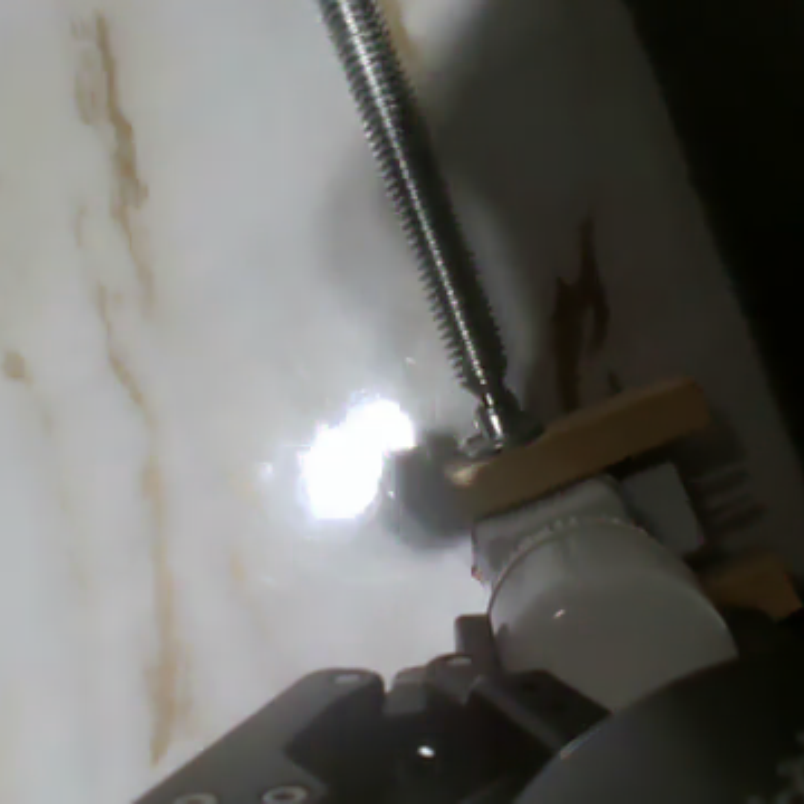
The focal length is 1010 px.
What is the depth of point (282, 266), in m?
0.302
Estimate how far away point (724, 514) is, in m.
0.305
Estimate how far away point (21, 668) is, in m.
0.314
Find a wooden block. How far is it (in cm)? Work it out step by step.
Pixel: (613, 432)
Edges: (458, 498), (702, 394)
Span in the image = sqrt((702 - 458)^2 + (498 - 394)^2) = 265 px
True span ≈ 7.3 cm
Distance = focal length * true span / span in the image = 1010 * 7.3 / 265 = 27.8 cm
